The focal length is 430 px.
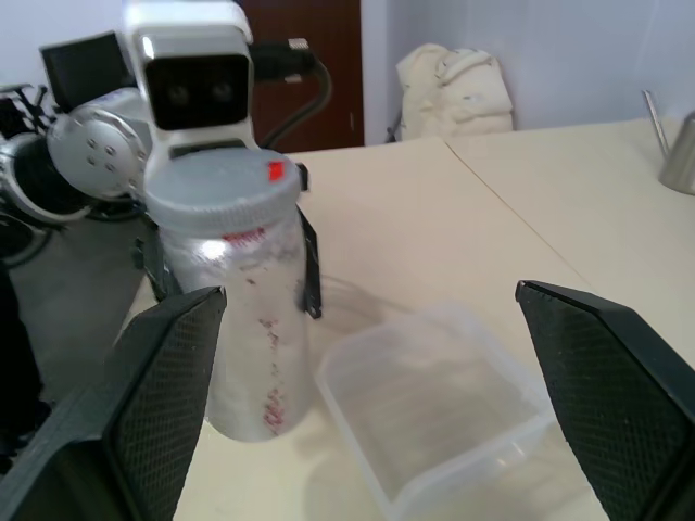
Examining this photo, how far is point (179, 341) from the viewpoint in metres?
0.076

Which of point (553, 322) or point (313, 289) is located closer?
point (553, 322)

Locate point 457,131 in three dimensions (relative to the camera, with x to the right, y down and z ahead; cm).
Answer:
(30.6, -32.6, 113.0)

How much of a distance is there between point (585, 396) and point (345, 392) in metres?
0.237

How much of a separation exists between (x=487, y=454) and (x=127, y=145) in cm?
28.2

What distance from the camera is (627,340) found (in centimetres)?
6.8

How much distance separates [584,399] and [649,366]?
1.7 cm

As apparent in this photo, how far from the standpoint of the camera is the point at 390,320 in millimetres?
359

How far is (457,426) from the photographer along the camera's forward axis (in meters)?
0.275

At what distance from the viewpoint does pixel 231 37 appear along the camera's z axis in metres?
0.167

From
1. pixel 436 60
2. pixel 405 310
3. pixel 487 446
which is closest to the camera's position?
pixel 487 446

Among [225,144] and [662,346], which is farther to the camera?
[225,144]

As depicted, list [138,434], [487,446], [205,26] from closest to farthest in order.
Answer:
1. [138,434]
2. [205,26]
3. [487,446]

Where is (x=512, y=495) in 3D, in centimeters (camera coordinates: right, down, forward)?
(9.5, 13.3, 23.7)

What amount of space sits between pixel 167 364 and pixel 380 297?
322 mm

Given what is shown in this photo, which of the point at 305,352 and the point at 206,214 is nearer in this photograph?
the point at 206,214

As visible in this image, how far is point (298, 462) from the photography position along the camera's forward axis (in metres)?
0.258

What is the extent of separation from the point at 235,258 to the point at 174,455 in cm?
7.1

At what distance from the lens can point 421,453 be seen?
26.0cm

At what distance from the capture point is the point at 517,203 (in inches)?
20.99

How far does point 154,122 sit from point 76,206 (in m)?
0.176

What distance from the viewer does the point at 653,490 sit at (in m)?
0.061

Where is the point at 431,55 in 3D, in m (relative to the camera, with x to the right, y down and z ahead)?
(0.285, -0.627, 1.349)
